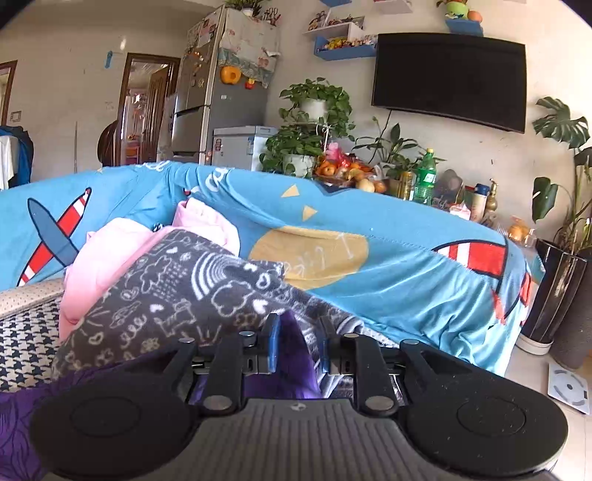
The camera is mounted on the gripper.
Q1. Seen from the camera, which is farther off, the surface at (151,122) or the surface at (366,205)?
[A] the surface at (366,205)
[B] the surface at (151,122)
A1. [B] the surface at (151,122)

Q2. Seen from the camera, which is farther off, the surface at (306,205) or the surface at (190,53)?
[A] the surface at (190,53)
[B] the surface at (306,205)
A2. [A] the surface at (190,53)

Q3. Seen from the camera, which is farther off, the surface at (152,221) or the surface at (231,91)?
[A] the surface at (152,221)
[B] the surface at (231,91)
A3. [B] the surface at (231,91)

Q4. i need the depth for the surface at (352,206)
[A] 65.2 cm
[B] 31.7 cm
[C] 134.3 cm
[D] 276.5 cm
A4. [B] 31.7 cm

